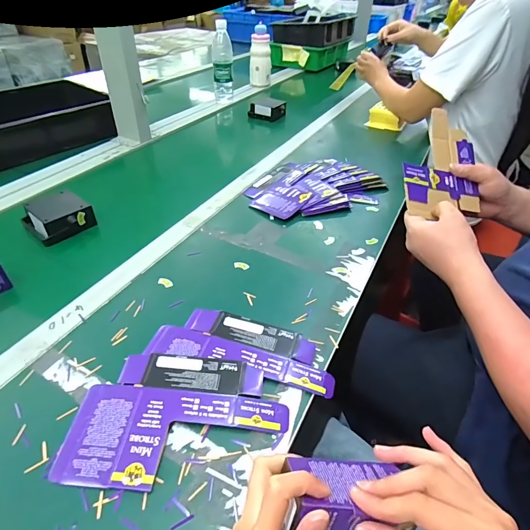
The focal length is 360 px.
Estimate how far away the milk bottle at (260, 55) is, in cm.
128.5
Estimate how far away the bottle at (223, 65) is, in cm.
111.3
